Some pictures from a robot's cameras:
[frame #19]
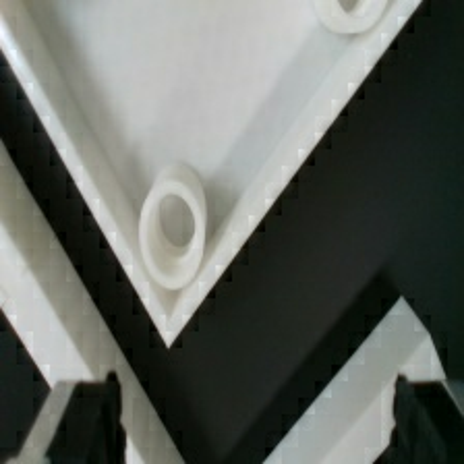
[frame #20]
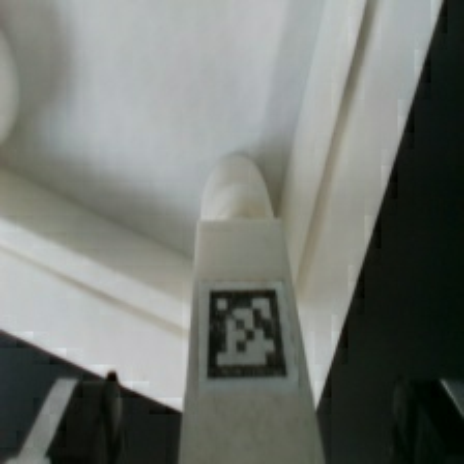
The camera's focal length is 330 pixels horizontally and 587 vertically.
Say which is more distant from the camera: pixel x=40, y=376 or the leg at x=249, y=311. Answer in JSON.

{"estimate": "pixel x=40, y=376"}

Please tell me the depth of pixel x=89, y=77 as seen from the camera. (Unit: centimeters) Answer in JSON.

{"estimate_cm": 14.0}

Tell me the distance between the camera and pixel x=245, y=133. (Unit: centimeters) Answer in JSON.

{"estimate_cm": 14.9}

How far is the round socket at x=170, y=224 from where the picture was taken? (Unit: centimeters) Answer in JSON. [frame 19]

{"estimate_cm": 19.0}

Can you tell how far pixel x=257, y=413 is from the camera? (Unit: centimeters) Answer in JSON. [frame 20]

{"estimate_cm": 7.8}

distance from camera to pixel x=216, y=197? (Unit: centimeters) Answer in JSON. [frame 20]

{"estimate_cm": 13.2}

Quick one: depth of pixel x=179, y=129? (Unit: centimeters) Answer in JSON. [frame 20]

{"estimate_cm": 14.7}

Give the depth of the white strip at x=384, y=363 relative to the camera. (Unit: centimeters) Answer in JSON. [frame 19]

{"estimate_cm": 19.1}

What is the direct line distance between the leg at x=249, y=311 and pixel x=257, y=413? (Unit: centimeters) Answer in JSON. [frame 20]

{"estimate_cm": 2.1}

